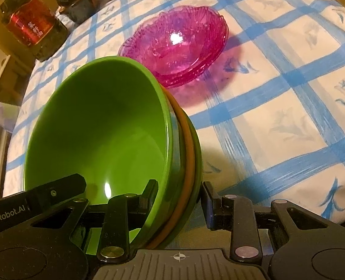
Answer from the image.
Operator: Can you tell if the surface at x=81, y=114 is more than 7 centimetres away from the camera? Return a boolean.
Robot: true
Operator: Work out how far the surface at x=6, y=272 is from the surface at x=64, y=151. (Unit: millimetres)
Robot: 151
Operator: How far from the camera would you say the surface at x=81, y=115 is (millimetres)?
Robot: 178
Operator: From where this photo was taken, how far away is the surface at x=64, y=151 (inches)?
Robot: 7
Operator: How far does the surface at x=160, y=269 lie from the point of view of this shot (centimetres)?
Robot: 5
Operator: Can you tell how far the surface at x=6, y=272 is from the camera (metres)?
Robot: 0.04
